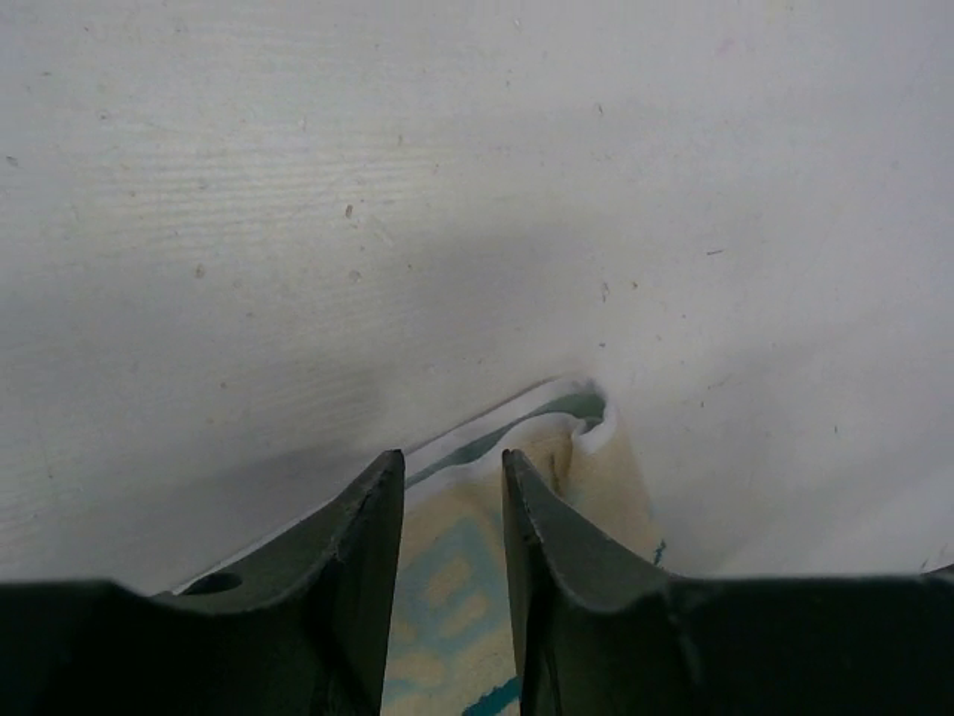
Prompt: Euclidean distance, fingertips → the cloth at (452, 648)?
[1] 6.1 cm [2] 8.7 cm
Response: [2] 8.7 cm

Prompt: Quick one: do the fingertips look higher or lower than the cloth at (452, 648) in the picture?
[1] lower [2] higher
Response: [2] higher

